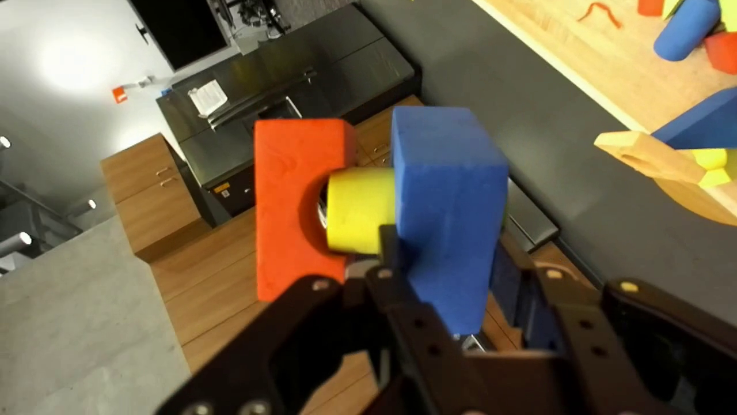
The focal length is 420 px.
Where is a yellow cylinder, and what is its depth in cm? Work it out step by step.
Position in the image: (361, 208)
Endpoints: (360, 167), (360, 253)
Apparent size = 253 - 167 = 86 px
Real size: about 3.5 cm
Depth = focal length * real size / apparent size = 420 * 3.5 / 86 = 17.1 cm
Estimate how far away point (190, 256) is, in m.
2.523
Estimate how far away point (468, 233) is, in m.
0.150
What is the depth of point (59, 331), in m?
3.092
